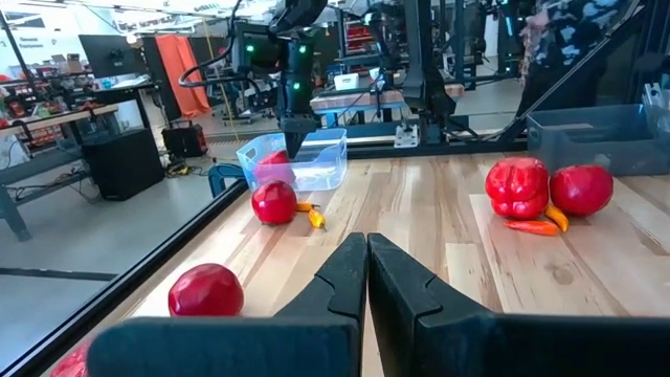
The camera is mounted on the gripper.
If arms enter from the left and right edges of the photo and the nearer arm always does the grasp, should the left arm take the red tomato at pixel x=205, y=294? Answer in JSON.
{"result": "yes"}
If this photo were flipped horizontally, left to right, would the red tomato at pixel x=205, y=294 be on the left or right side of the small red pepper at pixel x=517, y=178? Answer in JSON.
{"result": "right"}
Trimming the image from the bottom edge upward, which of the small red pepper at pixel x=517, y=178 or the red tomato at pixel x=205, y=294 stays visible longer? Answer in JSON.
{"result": "the small red pepper"}
